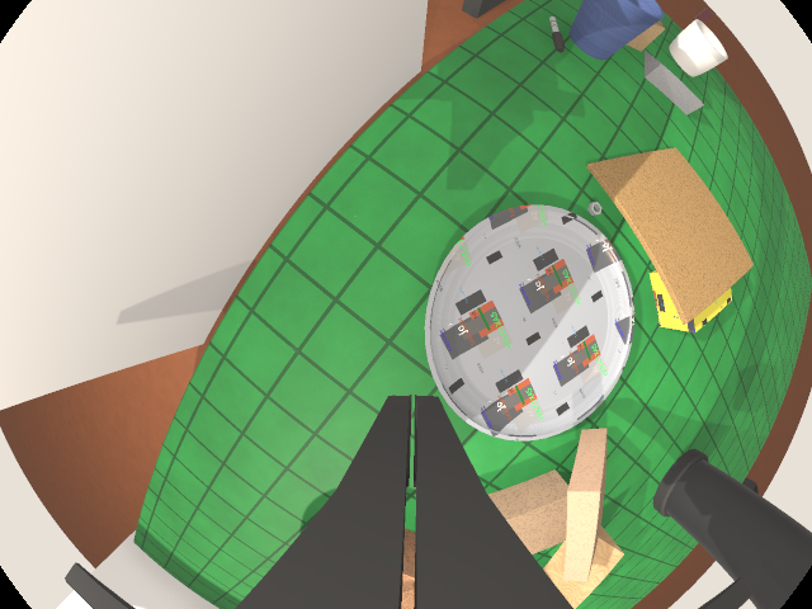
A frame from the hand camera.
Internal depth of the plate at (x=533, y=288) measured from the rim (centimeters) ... 1.0 centimeters
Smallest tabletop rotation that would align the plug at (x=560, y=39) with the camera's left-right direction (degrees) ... 85°
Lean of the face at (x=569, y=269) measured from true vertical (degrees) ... 90°
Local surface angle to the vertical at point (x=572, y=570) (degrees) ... 52°
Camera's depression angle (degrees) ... 87°
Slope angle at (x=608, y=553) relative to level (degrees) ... 60°
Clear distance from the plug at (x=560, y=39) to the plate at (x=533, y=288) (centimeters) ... 17.1 centimeters
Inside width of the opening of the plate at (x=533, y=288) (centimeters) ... 15.9 centimeters
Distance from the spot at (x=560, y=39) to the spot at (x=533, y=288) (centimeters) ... 24.0 centimeters
